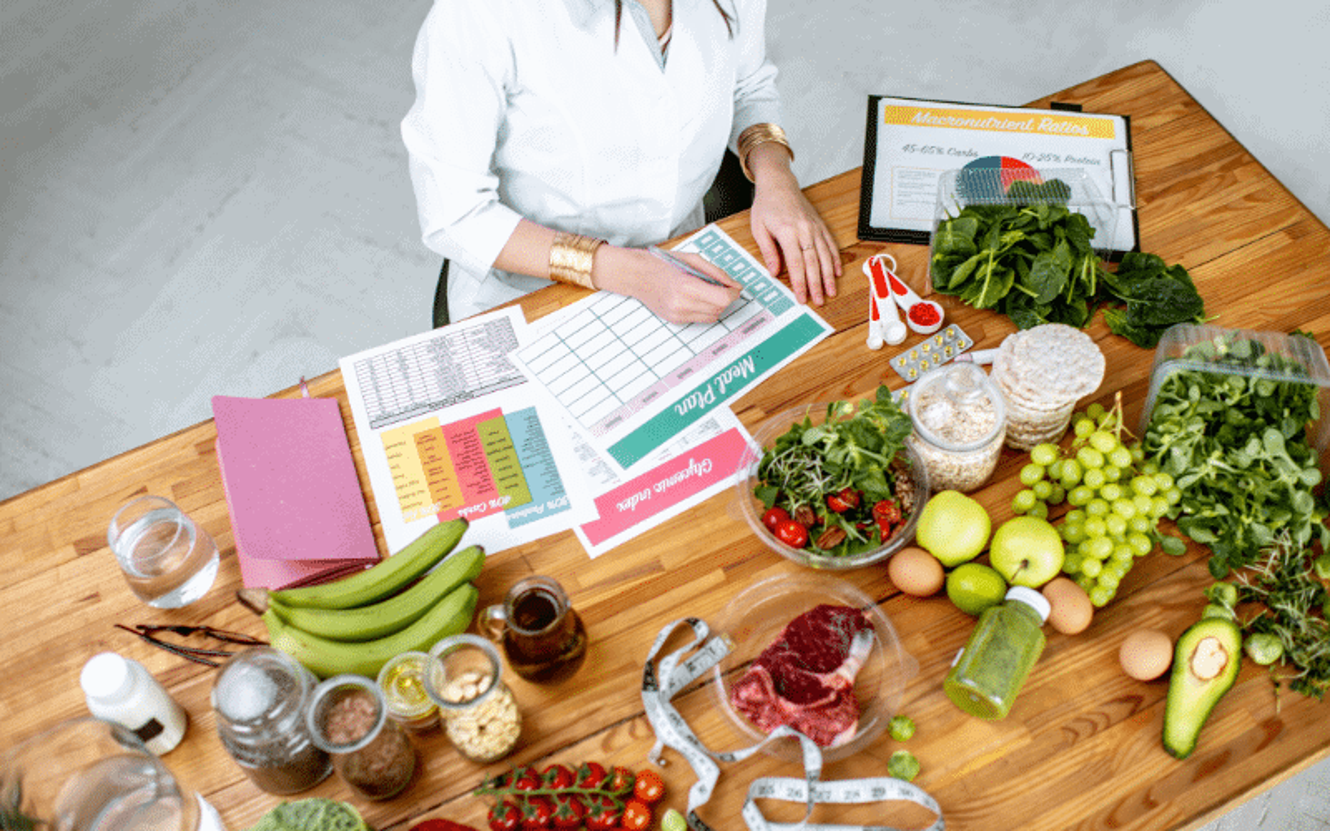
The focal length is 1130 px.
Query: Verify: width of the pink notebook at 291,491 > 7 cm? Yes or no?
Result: yes
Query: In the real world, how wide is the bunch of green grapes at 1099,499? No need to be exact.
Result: 16 cm
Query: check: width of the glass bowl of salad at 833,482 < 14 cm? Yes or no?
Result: no
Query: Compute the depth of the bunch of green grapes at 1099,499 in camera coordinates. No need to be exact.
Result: 113 cm
